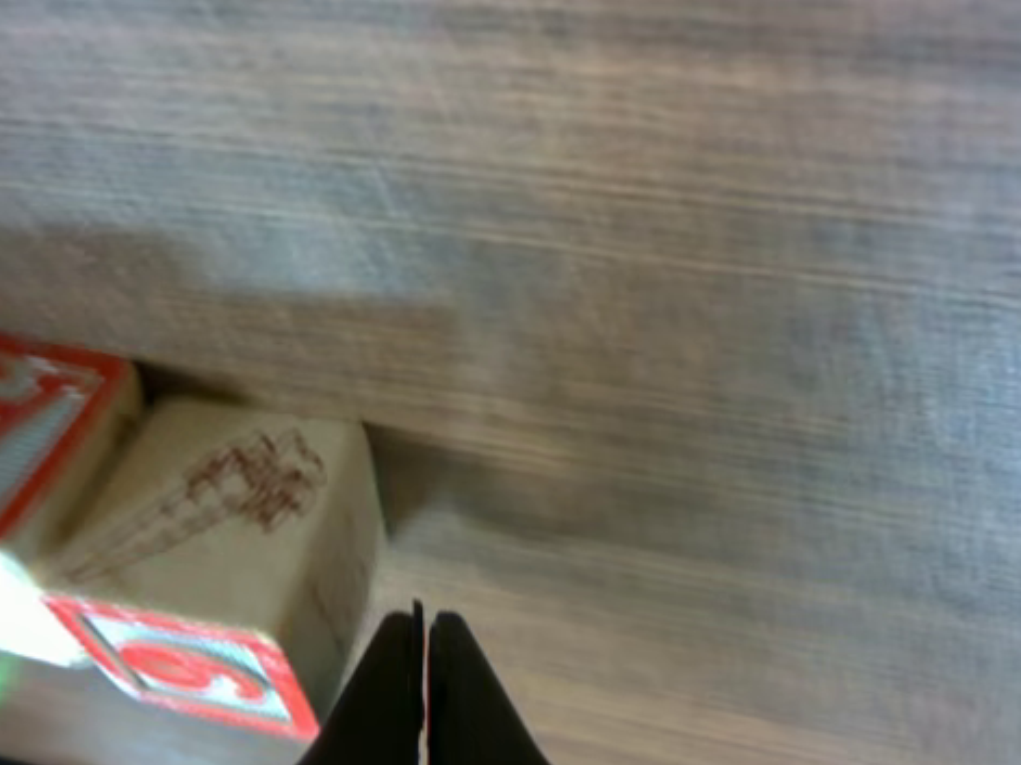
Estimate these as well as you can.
**Question:** How far off is the cube at <207, 584> from whoever took this picture?
**Answer:** 76 mm.

**Question:** Tell me the width of the cube at <207, 584> in the real world.
**Answer:** 37 mm.

